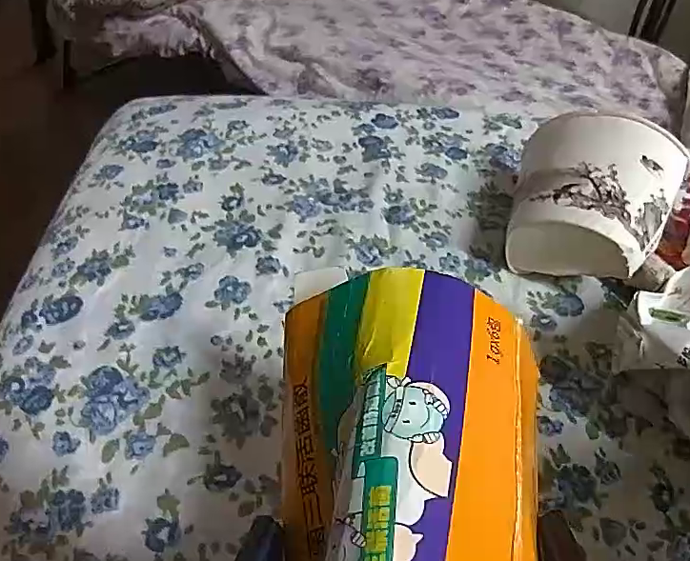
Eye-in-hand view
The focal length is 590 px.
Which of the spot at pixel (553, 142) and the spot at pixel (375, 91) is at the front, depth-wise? spot at pixel (553, 142)
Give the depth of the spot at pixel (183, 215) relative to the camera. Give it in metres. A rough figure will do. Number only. 0.26
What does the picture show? A colorful striped package with a cartoon figure is at the gripper, with a white container decorated with a dark tree design lying nearby on patterned fabric.
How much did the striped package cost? The photo doesn't show what it cost, so I can't tell.
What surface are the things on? They are on a white cloth with a blue floral pattern.
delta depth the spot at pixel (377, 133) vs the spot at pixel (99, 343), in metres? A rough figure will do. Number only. 0.11
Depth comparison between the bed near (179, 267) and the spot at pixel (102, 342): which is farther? bed near (179, 267)
